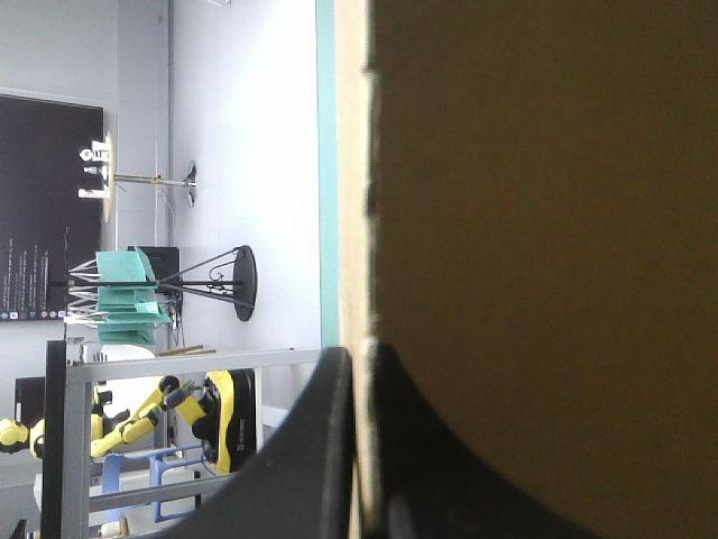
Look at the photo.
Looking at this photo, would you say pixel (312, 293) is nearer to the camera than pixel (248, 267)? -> Yes.
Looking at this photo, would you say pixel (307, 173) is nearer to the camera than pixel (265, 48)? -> Yes.
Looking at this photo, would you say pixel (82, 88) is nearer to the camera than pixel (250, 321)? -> No.
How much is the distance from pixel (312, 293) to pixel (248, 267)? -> About 3.1 ft.
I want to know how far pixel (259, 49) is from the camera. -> About 11.4 ft.
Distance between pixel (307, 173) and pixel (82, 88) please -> About 9.3 ft.
